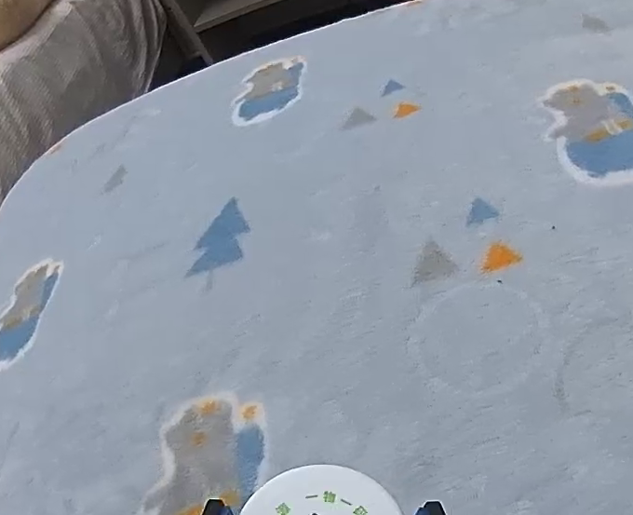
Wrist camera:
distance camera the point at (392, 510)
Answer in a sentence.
The distance from the camera to the point at (392, 510) comes out to 0.110 m.
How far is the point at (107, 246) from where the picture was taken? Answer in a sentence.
Relative to the camera, the point at (107, 246) sits at a depth of 0.340 m.
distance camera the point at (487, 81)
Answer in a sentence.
Looking through the camera, the point at (487, 81) is about 0.315 m away.
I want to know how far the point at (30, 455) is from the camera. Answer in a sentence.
The point at (30, 455) is at a depth of 0.244 m.
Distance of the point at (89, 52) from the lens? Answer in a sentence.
From the lens, the point at (89, 52) is about 1.073 m away.
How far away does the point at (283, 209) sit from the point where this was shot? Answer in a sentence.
From the lens, the point at (283, 209) is about 0.295 m away.
